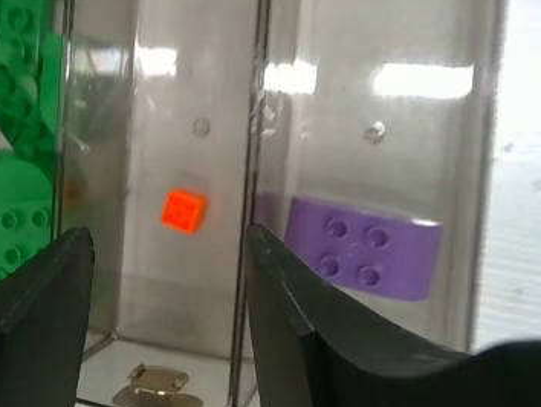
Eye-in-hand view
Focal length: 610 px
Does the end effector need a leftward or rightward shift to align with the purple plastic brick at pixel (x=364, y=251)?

Going by the photo, right.

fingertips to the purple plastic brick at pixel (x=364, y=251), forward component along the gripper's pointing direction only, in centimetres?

It's 4.6 cm.

